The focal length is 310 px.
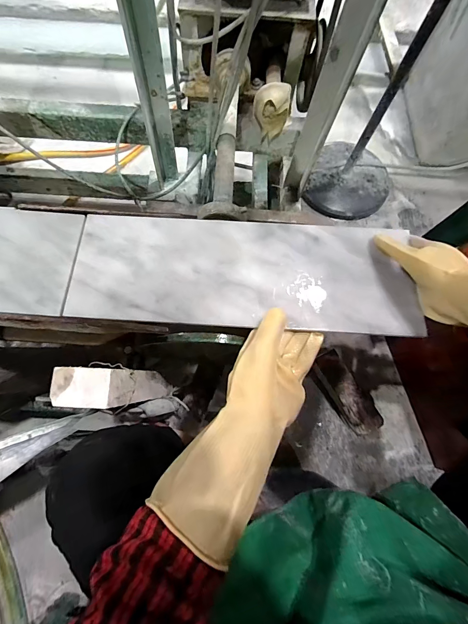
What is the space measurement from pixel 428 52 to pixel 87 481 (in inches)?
79.55

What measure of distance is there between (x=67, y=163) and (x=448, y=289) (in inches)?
62.74

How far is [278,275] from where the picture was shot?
0.413 m

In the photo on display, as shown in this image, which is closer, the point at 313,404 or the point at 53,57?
the point at 313,404

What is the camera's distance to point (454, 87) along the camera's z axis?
1.169m

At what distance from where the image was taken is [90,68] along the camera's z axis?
1383mm

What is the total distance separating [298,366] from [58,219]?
0.386 m

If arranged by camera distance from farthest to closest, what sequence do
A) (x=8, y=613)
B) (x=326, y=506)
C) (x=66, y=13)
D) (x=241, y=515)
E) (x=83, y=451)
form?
1. (x=66, y=13)
2. (x=8, y=613)
3. (x=326, y=506)
4. (x=83, y=451)
5. (x=241, y=515)

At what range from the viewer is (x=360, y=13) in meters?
0.477

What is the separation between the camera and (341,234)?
0.436 meters

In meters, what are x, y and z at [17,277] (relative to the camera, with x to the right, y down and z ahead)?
(-0.292, -0.048, 0.406)

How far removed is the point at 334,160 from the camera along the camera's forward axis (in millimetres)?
1391

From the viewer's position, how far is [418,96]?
4.704ft

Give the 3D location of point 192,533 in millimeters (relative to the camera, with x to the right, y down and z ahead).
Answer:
(-36, 183, 275)

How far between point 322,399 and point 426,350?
36.5 cm

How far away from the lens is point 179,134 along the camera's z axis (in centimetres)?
88.6

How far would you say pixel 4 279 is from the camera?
403 millimetres

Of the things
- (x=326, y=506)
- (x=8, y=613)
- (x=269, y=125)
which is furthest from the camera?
(x=8, y=613)

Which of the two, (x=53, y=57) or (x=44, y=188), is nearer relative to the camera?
(x=44, y=188)

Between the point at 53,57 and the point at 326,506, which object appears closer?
the point at 326,506

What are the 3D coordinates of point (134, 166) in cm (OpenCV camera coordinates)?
(-45.9, -67.3, 137.0)

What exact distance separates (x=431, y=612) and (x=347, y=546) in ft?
0.235

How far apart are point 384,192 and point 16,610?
188.4cm
